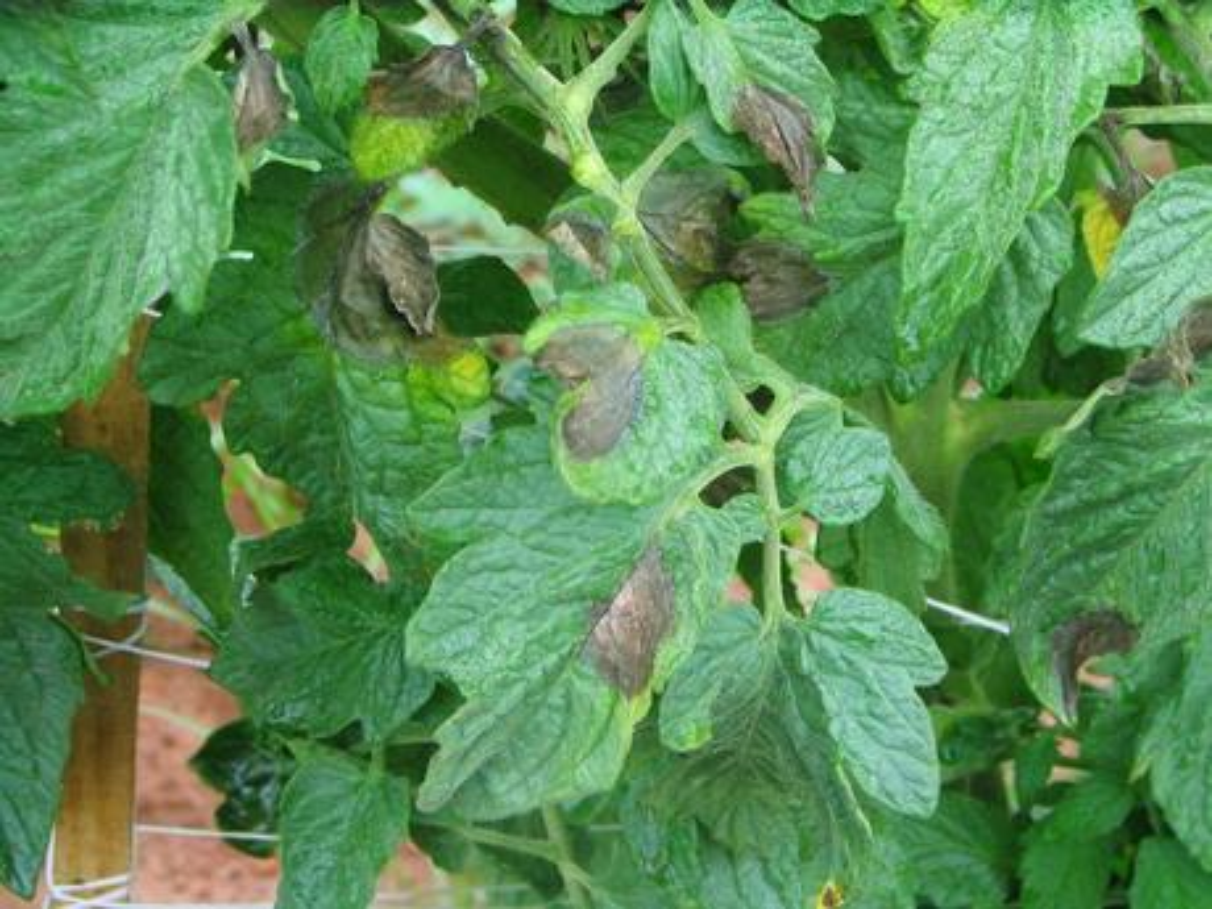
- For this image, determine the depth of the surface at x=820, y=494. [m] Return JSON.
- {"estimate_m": 1.30}
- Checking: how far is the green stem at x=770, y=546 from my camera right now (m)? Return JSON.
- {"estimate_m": 1.27}
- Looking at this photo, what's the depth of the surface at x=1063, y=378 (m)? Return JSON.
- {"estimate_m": 1.75}
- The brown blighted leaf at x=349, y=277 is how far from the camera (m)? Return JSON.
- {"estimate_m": 1.29}
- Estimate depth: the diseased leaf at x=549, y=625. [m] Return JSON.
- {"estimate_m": 1.21}
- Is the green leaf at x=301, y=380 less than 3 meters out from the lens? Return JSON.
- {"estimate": true}
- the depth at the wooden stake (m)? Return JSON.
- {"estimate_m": 1.64}
